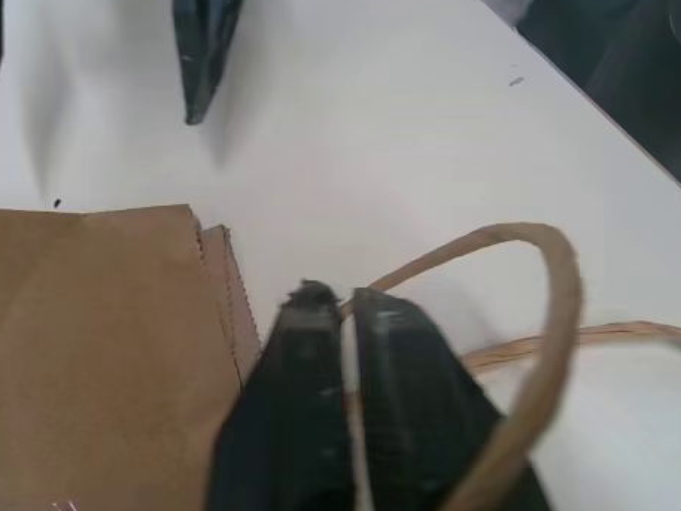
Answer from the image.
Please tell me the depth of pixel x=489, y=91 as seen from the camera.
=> ~0.157 m
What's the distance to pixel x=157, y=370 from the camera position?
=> ~0.134 m
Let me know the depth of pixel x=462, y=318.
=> ~0.129 m
